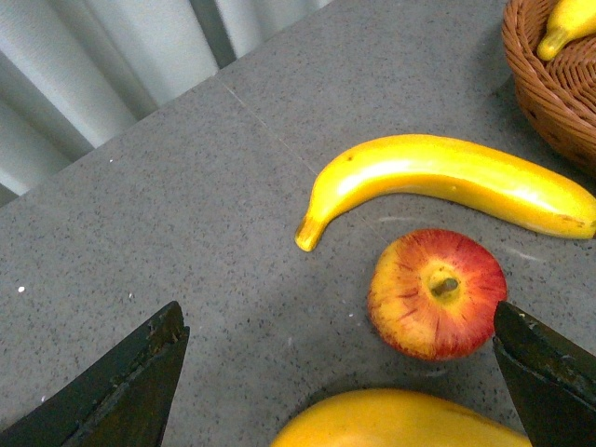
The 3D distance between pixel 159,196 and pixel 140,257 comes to 5.9 cm.
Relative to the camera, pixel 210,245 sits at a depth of 28.7 cm.
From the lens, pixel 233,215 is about 29.8 cm away.
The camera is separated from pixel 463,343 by 17.2 cm.
